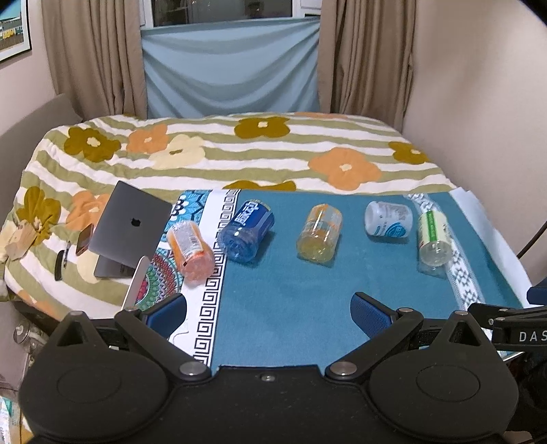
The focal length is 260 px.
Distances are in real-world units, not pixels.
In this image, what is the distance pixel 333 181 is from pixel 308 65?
3.236 ft

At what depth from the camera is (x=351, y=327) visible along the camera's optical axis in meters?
0.323

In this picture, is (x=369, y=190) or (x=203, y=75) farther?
(x=203, y=75)

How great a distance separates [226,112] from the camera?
152.3 centimetres

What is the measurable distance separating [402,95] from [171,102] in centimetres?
147.9

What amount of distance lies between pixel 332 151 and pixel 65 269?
1087 mm

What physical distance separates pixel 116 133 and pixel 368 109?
1519 millimetres

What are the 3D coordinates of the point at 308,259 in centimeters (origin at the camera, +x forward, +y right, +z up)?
(40.0, 6.3, -3.5)

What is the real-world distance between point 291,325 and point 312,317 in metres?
0.031

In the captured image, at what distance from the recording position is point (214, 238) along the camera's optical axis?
17.32 inches

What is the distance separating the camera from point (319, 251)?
14.92 inches

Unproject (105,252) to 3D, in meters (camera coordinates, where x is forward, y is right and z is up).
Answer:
(0.542, -0.409, -0.038)

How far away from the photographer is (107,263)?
0.618 meters

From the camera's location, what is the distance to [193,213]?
486mm

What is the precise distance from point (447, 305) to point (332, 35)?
1440mm

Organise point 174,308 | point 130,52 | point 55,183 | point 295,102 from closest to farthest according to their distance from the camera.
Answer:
1. point 174,308
2. point 55,183
3. point 130,52
4. point 295,102

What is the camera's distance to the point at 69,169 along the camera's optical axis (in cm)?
83.4

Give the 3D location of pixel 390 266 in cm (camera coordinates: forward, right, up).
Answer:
(38.9, 20.4, -5.0)

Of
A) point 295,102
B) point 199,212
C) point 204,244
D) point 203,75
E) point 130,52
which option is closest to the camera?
point 204,244

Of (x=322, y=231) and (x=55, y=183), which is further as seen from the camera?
(x=55, y=183)

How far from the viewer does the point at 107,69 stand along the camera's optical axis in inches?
39.99

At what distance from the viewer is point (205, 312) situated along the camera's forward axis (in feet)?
1.126

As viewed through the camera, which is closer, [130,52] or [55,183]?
[55,183]
